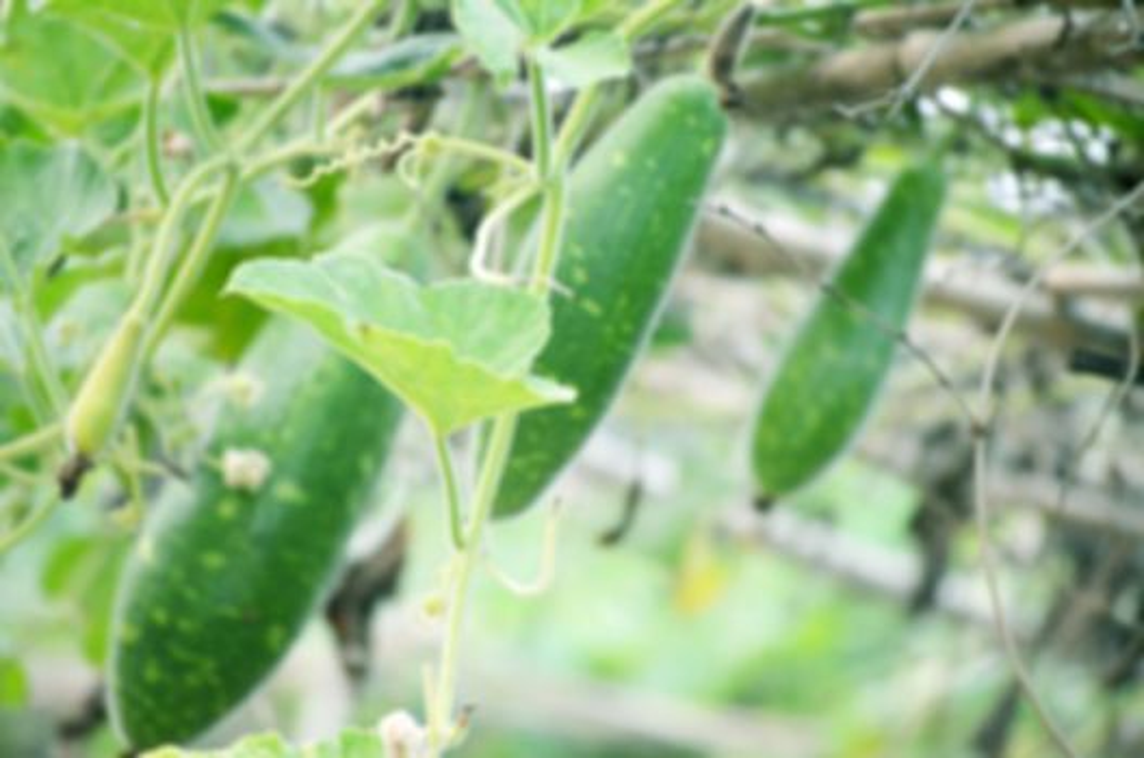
Of the cucumber at column 614, row 267 and the green leaf at column 419, row 332, name the bigger one. The cucumber
What's the straight distance from the cucumber at column 614, row 267 over to the green leaf at column 419, row 332? Round it. 0.3m
Check which of the cucumber at column 614, row 267 and the green leaf at column 419, row 332 is farther from the camera. The cucumber
